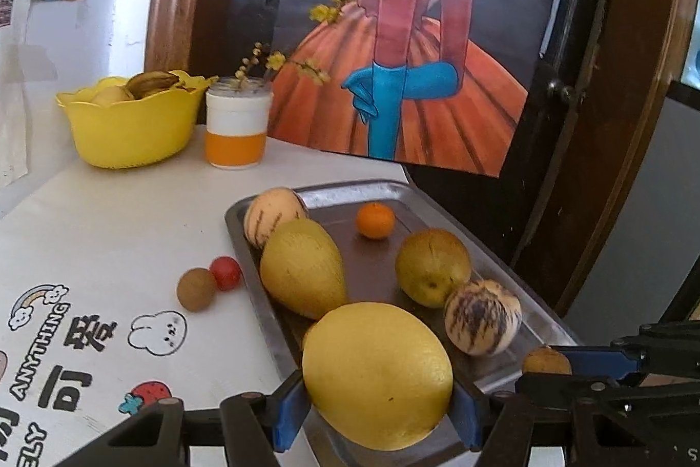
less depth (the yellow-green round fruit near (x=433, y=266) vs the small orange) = yellow-green round fruit
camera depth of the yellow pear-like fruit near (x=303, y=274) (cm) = 22.1
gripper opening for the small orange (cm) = 3.4
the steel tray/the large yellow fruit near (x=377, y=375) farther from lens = steel tray
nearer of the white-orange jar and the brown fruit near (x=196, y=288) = brown fruit
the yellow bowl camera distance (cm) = 32.2
